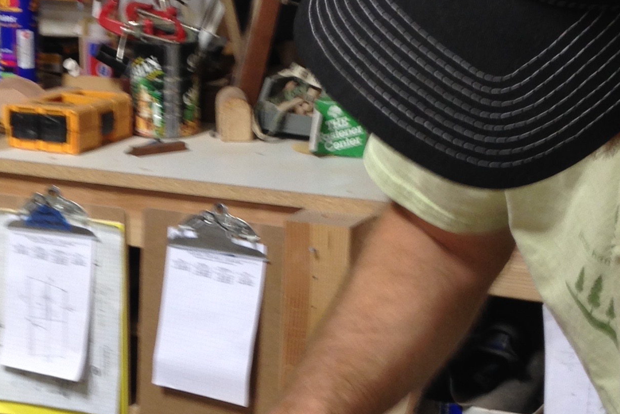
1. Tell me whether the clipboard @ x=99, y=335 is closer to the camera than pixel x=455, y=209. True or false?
False.
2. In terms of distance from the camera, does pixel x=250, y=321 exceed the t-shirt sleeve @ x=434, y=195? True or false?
True.
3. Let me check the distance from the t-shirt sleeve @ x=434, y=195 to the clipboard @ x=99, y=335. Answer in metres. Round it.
0.66 metres.
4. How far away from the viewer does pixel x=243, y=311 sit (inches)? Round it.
78 inches.
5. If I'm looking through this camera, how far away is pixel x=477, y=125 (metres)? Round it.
1.11 metres.
